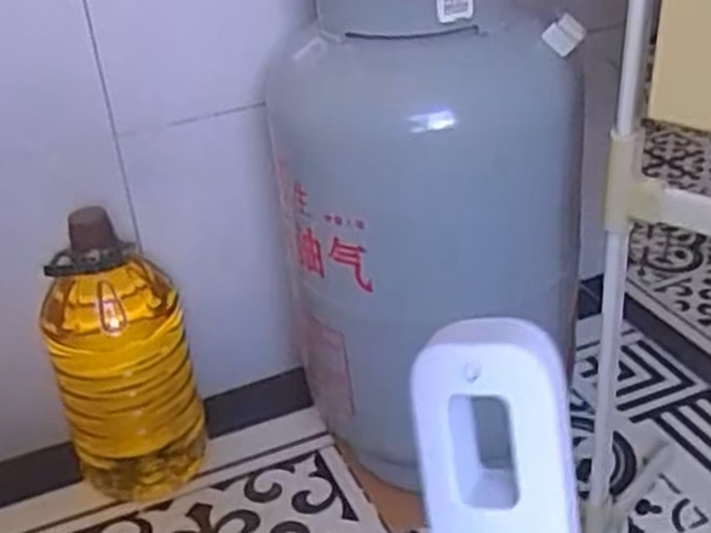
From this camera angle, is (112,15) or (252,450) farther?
(252,450)

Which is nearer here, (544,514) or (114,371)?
(544,514)

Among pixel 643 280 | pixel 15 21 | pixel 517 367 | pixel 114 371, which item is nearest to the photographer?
pixel 517 367

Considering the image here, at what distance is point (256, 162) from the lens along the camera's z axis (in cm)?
109.2

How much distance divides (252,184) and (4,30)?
12.61 inches

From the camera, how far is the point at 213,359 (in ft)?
4.305

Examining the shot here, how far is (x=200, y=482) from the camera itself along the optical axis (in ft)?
3.730

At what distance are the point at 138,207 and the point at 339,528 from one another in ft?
1.536

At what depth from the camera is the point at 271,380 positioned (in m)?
1.292

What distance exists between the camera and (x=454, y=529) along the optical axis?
8.40 inches

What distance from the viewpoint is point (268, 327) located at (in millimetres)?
1269

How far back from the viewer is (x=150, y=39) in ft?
3.468

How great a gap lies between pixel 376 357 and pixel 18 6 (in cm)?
51.1

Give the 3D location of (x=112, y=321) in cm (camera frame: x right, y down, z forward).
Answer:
(-28.2, 6.4, 107.7)

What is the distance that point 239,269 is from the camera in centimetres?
121.2

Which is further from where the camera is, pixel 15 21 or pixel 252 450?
pixel 252 450

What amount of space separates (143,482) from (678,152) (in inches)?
46.93

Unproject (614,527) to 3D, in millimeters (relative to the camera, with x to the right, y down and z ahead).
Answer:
(275, 277, 990)

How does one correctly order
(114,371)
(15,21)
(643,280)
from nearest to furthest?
1. (15,21)
2. (114,371)
3. (643,280)

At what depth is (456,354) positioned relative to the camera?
0.671 feet

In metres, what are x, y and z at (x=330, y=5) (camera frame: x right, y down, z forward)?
(-0.024, -0.247, 0.880)

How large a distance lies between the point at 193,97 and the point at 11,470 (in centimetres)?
50.3

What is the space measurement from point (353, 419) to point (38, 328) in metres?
0.393
